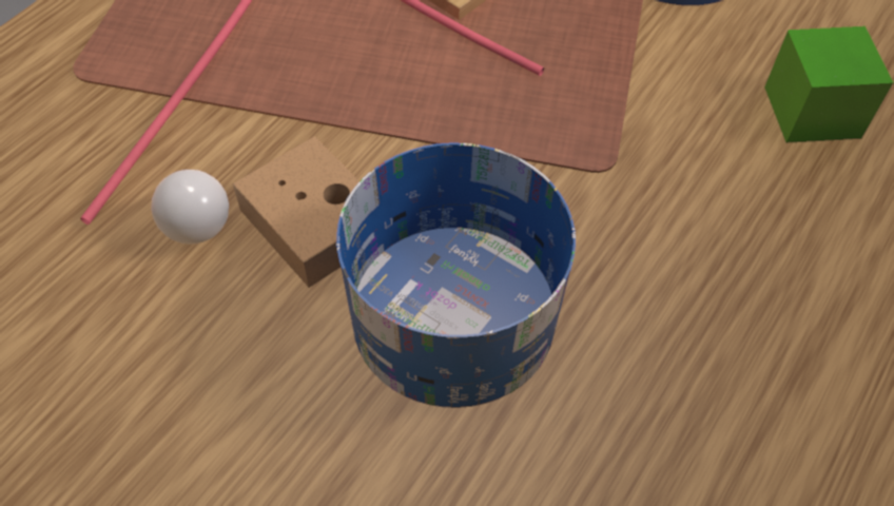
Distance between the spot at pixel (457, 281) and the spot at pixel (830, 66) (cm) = 26.4
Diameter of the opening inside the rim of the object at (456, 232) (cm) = 11.4
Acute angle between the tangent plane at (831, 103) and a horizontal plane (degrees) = 90
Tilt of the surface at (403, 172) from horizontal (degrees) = 89
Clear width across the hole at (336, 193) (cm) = 1.6
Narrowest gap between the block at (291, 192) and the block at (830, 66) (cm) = 26.2
